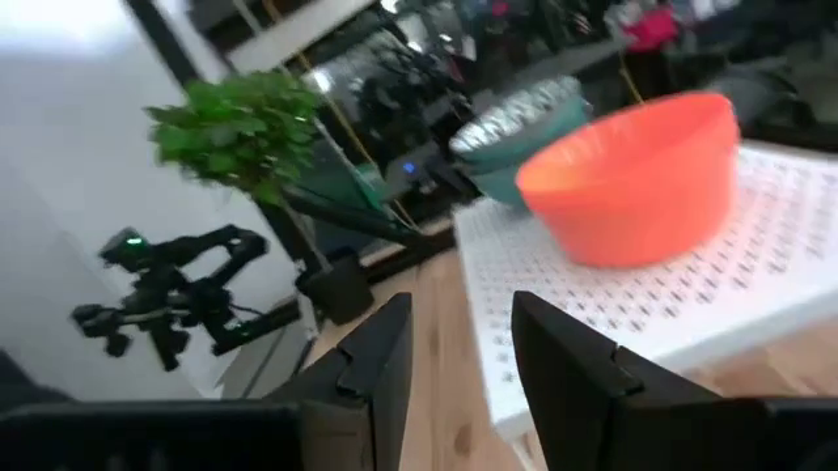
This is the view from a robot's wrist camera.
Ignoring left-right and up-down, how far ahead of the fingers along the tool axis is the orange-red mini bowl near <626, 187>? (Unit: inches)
Around 3.9 inches.

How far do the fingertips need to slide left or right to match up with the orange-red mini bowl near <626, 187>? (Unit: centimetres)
8.3 centimetres to the right.

